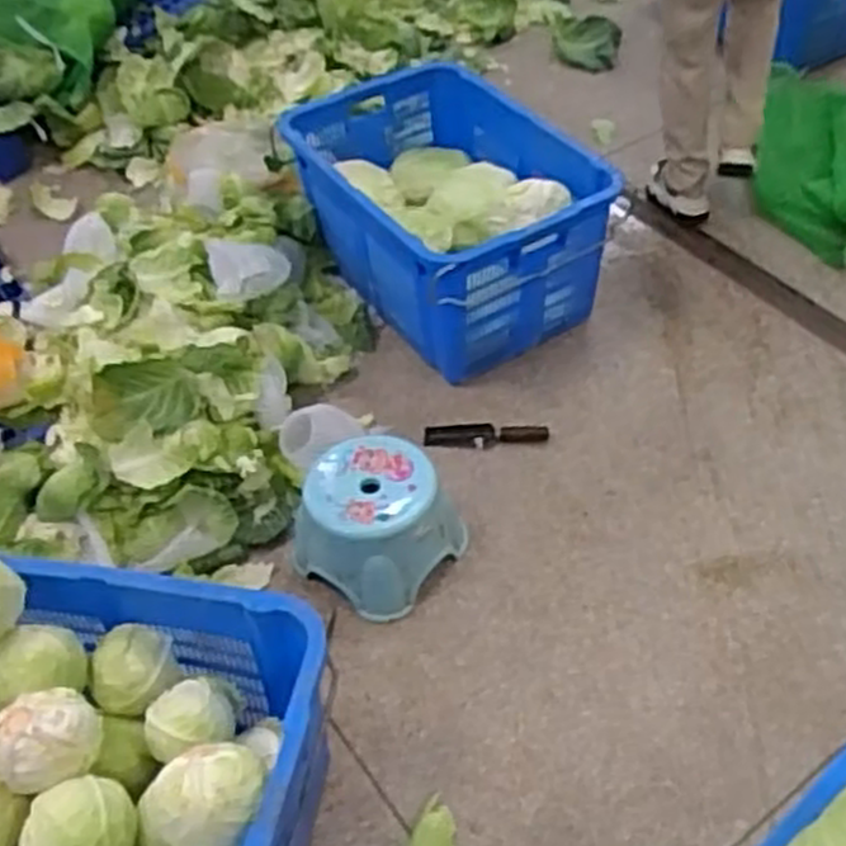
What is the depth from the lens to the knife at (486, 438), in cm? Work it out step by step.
Edges: (422, 435), (550, 435)
Actual size across the line of sight ≈ 25.7 cm
Size in the image = 550 - 422 = 128 px
Focal length ≈ 960 px
Depth = focal length * actual size / size in the image = 960 * 25.7 / 128 = 192.8 cm
